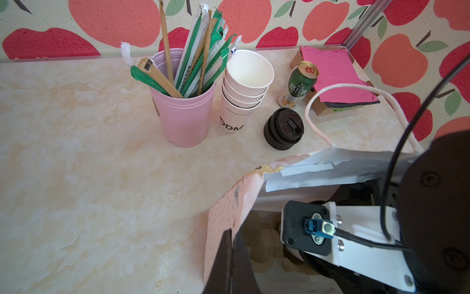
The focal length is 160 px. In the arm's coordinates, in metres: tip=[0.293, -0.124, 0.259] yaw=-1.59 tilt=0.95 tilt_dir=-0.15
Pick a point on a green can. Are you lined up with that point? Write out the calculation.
Green can: pixel (302, 80)
Where the gripper would land if lowered vertically: (206, 236)
Error right in the picture ≈ 0.206 m
Error up in the picture ≈ 0.309 m
Picture right, in the arm's axes = (cos(yaw), sin(yaw)) = (cos(-1.59), sin(-1.59)) = (-0.019, -1.000)
Picture up, in the arm's axes = (-sin(yaw), cos(yaw)) = (1.000, -0.019)
Move = error right * picture right + error up * picture up = 0.206 * (-0.019, -1.000) + 0.309 * (1.000, -0.019) = (0.305, -0.212) m
Goal = tip + move = (0.293, -0.124) + (0.305, -0.212) = (0.598, -0.336) m
Distance to move = sqrt(0.305^2 + (-0.212)^2) = 0.371 m
Lined up (within 0.02 m)? 0.371 >= 0.02, so no
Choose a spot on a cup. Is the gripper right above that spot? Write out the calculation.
Cup: pixel (250, 71)
Where the gripper would land if lowered vertically: (206, 236)
Error right in the picture ≈ 0.063 m
Error up in the picture ≈ 0.268 m
Picture right, in the arm's axes = (cos(yaw), sin(yaw)) = (cos(-1.59), sin(-1.59)) = (-0.019, -1.000)
Picture up, in the arm's axes = (-sin(yaw), cos(yaw)) = (1.000, -0.019)
Move = error right * picture right + error up * picture up = 0.063 * (-0.019, -1.000) + 0.268 * (1.000, -0.019) = (0.267, -0.068) m
Goal = tip + move = (0.293, -0.124) + (0.267, -0.068) = (0.560, -0.192) m
Distance to move = sqrt(0.267^2 + (-0.068)^2) = 0.276 m
Lined up (within 0.02 m)? 0.276 >= 0.02, so no
